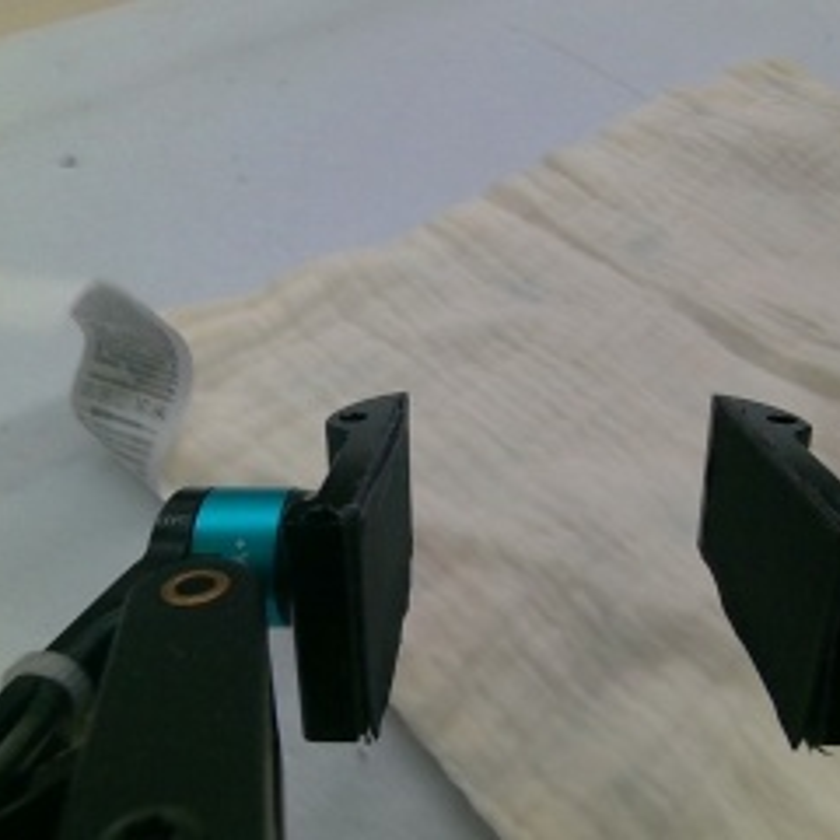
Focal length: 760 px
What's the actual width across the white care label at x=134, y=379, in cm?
2.8 cm
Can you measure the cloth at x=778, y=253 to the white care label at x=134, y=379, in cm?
20.0 cm
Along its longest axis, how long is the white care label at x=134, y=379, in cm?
4.0 cm
